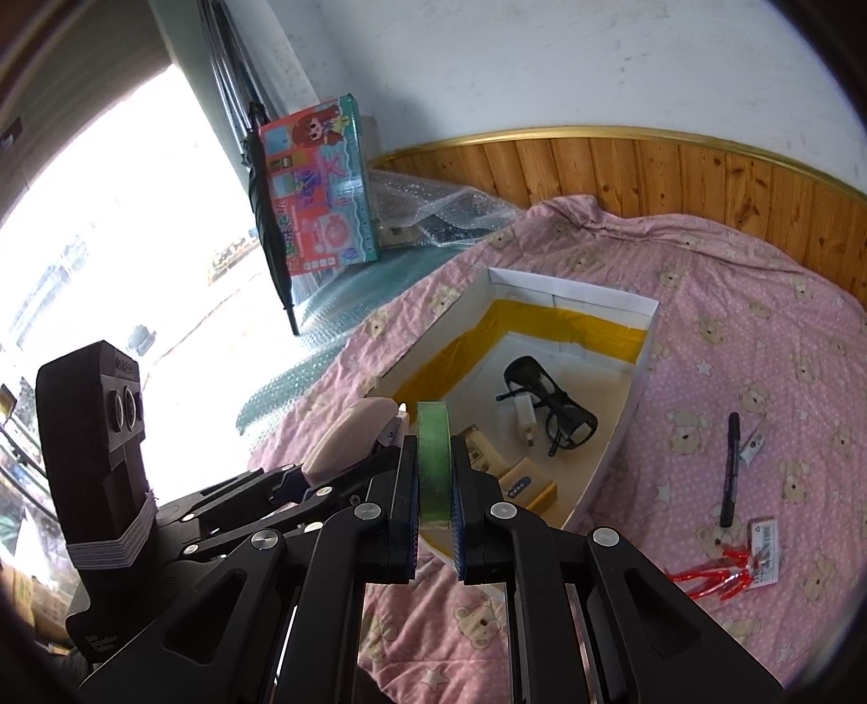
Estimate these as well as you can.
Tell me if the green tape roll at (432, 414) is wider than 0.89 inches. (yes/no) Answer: No.
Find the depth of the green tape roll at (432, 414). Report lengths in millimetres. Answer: 113 millimetres.
